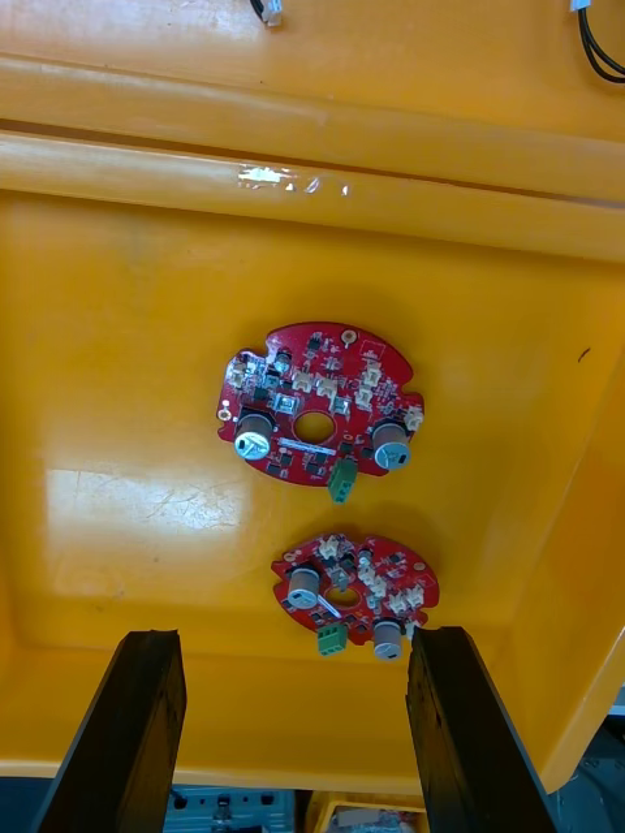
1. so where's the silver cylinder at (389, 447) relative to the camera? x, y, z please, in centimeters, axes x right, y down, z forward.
(3.9, 1.9, 22.5)
